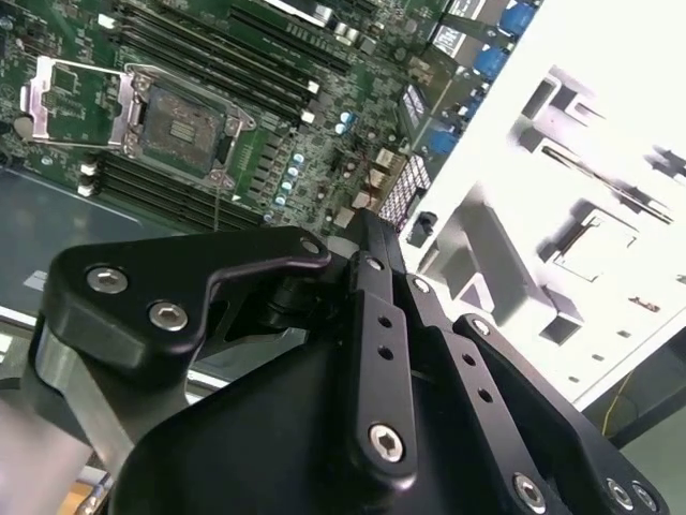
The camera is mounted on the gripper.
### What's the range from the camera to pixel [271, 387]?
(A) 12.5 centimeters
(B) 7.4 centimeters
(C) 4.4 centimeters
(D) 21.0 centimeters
(B)

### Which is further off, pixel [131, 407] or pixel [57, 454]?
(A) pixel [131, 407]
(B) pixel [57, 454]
(B)

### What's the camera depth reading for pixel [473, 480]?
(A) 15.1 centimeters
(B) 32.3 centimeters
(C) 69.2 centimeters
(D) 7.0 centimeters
(D)

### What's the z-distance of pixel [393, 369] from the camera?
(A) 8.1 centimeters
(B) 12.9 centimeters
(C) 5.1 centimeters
(A)

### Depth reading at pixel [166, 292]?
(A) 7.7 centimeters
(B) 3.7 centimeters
(A)

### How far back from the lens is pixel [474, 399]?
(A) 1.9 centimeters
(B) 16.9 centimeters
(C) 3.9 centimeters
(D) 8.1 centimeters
(D)

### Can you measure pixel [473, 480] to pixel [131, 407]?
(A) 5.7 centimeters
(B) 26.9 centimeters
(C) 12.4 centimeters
(A)

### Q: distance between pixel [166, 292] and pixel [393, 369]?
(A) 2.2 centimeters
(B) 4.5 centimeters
(B)

